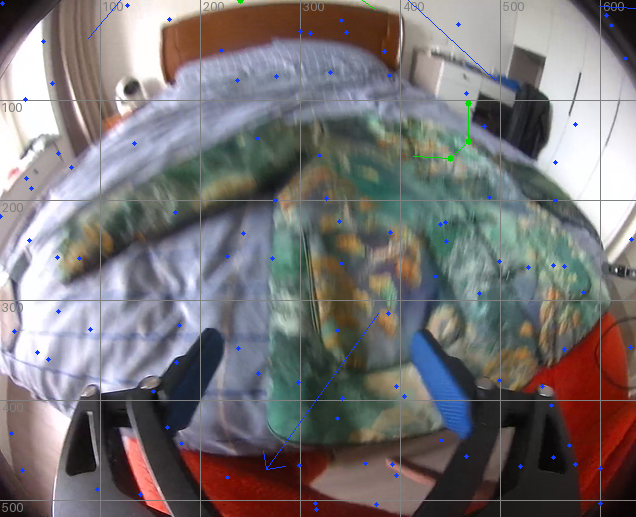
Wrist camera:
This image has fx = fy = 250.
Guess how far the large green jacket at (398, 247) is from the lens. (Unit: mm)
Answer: Approximately 254 mm.
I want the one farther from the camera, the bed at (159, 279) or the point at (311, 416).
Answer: The bed at (159, 279).
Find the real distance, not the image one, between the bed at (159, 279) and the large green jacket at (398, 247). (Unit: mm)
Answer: Approximately 273 mm.
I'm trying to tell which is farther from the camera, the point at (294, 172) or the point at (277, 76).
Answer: The point at (277, 76).
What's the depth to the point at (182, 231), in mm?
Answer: Approximately 288 mm.
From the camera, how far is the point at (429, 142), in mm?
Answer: Approximately 462 mm.
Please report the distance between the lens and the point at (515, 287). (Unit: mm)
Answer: Approximately 222 mm.
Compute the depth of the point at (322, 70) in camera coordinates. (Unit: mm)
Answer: Approximately 1099 mm.
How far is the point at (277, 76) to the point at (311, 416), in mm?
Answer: Approximately 1470 mm.
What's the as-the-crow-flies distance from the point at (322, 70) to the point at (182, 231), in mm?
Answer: Approximately 1364 mm.
